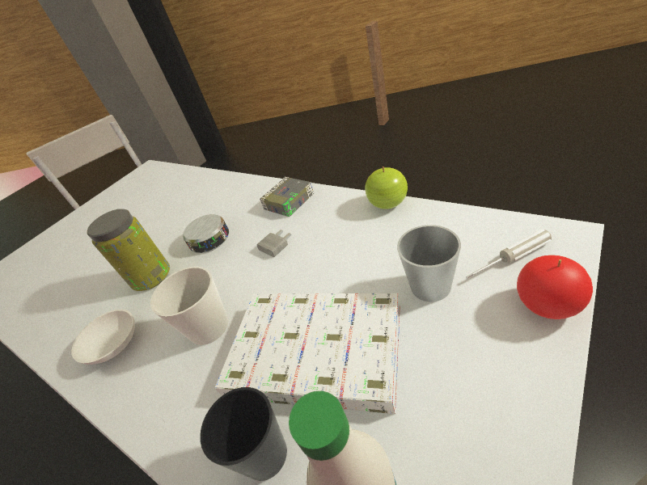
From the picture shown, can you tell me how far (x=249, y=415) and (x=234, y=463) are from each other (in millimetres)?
77

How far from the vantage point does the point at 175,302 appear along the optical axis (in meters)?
0.551

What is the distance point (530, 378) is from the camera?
40.6 cm

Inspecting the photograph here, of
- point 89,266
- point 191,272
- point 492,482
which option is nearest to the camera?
point 492,482

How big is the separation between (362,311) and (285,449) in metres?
0.186

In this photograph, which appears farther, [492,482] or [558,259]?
[558,259]

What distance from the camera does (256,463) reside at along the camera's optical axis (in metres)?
0.346

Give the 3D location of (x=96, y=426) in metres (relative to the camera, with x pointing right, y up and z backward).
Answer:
(-0.301, -0.244, -0.486)

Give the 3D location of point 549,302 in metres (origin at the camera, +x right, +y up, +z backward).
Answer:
(0.256, -0.068, -0.415)

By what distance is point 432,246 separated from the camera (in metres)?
0.519

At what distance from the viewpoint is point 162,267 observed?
0.672m

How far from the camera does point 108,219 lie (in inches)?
24.10

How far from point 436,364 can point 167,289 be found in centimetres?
38.6

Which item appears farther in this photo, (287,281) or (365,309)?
(287,281)

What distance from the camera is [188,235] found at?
0.709 meters

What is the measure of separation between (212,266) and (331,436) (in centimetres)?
53.9

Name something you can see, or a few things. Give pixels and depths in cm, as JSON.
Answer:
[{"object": "screwdriver", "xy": [520, 248], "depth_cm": 51.7}, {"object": "plug", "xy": [273, 243], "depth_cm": 66.0}, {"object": "cup", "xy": [183, 295], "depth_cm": 56.0}, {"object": "bowl", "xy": [103, 337], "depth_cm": 60.0}]

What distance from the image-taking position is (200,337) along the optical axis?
0.528m
